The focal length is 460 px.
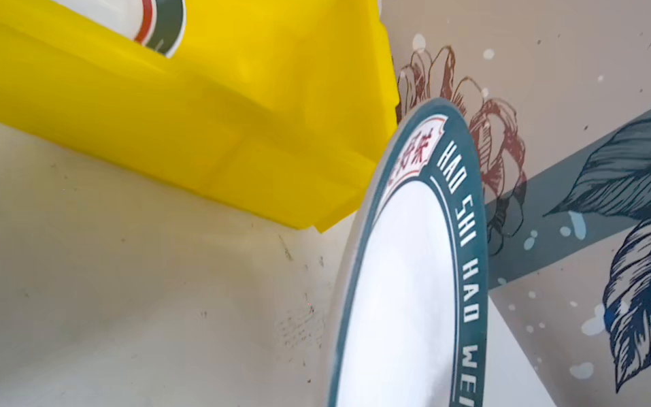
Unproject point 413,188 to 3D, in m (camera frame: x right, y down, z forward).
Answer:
(0.031, -0.005, 0.161)

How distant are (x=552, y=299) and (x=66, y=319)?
0.483 meters

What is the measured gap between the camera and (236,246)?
319 millimetres

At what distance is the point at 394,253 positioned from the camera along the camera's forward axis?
0.155 meters

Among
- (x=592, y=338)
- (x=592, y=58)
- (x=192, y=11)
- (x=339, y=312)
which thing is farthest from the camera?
(x=592, y=338)

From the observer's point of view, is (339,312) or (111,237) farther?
(111,237)

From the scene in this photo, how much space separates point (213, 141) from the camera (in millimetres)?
275

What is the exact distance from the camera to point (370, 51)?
37.2 cm

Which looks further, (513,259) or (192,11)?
(513,259)

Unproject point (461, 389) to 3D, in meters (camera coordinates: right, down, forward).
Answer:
(0.063, 0.082, 0.218)

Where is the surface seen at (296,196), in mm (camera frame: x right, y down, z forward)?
(-21, -5, 321)

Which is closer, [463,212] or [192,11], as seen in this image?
[463,212]

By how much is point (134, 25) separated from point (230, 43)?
9.4 cm

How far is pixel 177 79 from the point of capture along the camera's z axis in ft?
0.743

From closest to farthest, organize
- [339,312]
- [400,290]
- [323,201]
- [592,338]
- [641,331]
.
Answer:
[339,312], [400,290], [323,201], [641,331], [592,338]

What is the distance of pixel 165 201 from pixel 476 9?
1.241 ft

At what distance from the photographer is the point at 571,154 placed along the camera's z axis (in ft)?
1.531

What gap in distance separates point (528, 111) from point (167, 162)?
37.3 centimetres

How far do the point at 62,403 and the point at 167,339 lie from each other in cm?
5.9

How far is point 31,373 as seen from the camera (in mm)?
213

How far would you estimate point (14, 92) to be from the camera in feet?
0.778

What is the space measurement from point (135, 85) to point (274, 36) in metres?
0.243

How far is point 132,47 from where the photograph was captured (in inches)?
8.37
